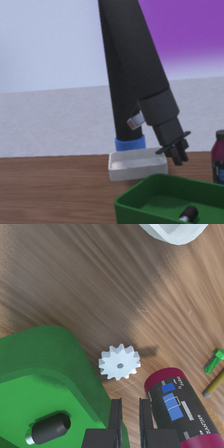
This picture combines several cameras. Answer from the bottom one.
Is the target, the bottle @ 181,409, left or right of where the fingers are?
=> I'm going with right.
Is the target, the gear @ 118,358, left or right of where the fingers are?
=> I'm going with left.
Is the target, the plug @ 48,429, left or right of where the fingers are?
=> I'm going with left.
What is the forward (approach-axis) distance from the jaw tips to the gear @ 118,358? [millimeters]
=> About 56 millimeters along the axis.
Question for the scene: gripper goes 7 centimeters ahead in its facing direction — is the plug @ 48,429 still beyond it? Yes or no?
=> No.
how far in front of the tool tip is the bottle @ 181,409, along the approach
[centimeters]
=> 3.0 centimeters along the approach axis.
